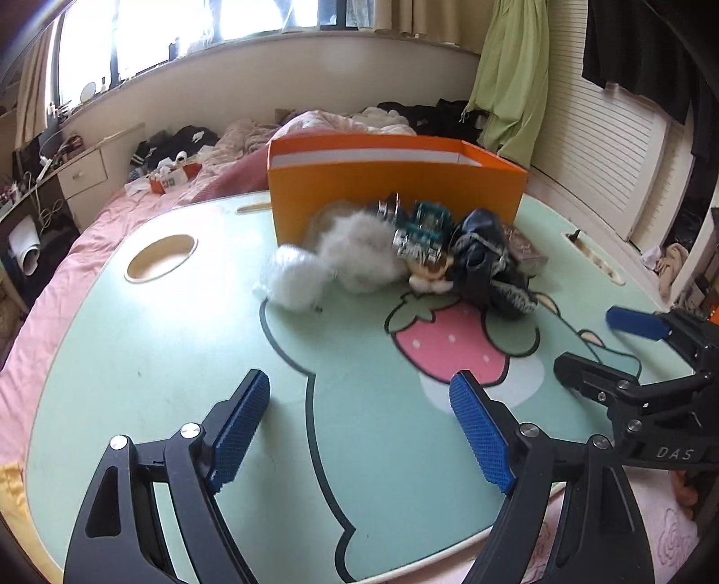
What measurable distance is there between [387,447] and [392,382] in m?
0.036

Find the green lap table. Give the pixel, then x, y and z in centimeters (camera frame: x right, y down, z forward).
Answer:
(157, 360), at (-11.3, 3.5, 12.7)

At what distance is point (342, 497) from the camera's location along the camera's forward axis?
0.310 ft

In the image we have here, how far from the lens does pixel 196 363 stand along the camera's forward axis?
0.432ft

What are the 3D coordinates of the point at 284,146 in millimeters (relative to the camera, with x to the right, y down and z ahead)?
(-80, -174, 272)

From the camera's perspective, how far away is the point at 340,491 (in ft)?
0.316

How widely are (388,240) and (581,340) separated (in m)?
0.164

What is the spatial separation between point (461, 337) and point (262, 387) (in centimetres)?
12.0

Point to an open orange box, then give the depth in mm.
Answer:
[396,189], 197 mm

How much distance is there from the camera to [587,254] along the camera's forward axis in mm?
249

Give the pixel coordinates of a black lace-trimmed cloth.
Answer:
(488,270)

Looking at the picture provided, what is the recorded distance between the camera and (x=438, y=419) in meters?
0.127

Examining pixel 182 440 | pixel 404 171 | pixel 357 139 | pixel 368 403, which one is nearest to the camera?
pixel 182 440

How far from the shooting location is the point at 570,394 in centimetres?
12.6

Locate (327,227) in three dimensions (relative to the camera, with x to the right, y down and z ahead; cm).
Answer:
(-1.8, -4.7, 17.8)

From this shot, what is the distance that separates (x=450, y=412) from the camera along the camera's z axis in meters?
0.130

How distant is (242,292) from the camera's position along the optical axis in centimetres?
17.7

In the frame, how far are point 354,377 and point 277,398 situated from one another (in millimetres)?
42

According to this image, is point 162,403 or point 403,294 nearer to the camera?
point 162,403

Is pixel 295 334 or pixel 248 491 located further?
pixel 295 334
